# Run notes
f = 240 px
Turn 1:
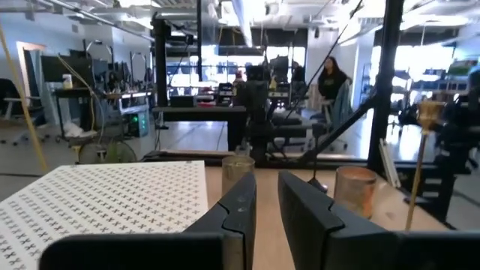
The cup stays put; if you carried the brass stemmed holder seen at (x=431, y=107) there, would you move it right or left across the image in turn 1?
left
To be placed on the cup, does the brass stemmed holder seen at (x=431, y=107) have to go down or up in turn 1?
down
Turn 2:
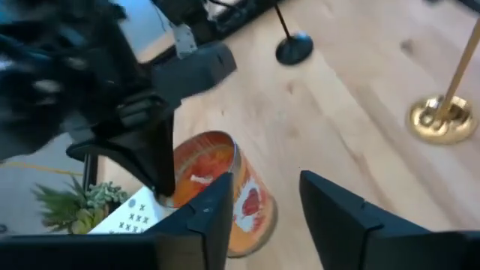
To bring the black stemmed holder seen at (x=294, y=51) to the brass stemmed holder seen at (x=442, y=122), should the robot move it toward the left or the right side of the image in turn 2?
right
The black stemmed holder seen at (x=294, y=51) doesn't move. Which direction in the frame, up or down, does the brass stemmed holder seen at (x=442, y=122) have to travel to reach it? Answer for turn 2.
up
